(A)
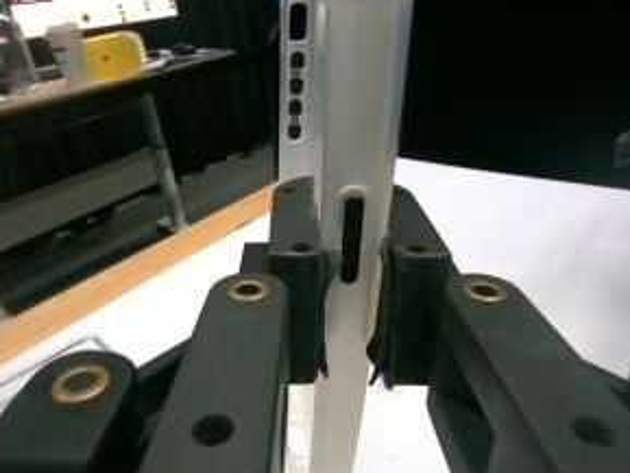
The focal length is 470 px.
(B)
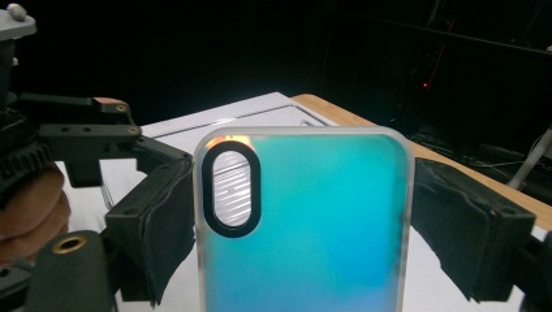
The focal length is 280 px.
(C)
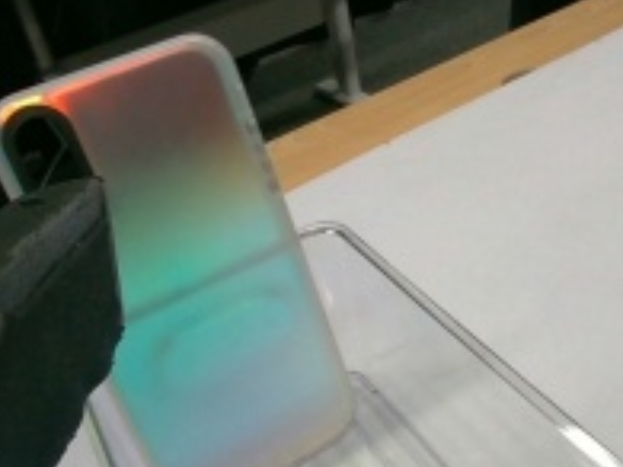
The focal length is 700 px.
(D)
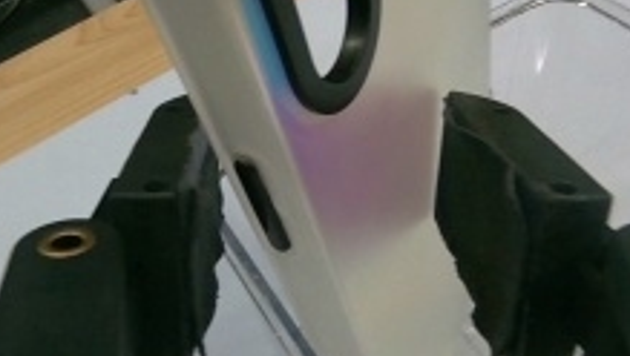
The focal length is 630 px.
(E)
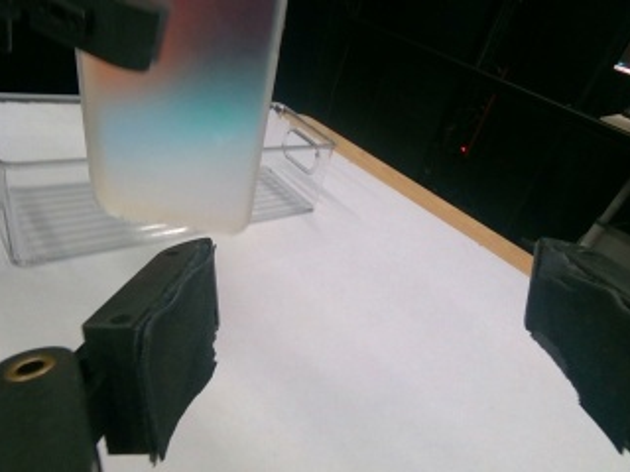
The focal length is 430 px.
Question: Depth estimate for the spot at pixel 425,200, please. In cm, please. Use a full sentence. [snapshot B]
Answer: The estimated depth of the spot at pixel 425,200 from the camera is 8.1 centimetres.

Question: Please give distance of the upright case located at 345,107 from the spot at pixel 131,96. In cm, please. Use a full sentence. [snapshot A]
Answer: The vector from the upright case located at 345,107 to the spot at pixel 131,96 has a length of 128.1 centimetres.

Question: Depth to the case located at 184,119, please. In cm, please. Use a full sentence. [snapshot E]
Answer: The case located at 184,119 lies at roughly 17.4 centimetres from the camera.

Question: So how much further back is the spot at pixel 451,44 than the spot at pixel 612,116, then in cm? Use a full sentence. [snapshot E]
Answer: Taking the spot at pixel 612,116 as the reference, the spot at pixel 451,44 is farther away by 28.4 centimetres.

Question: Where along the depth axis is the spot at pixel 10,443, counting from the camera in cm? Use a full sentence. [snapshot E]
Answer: Along the camera's viewing axis, the spot at pixel 10,443 is 4.6 centimetres out.

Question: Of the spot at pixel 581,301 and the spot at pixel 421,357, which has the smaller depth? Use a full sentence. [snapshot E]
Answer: In the comparison between the spot at pixel 581,301 and the spot at pixel 421,357, the closer to the camera is the spot at pixel 581,301.

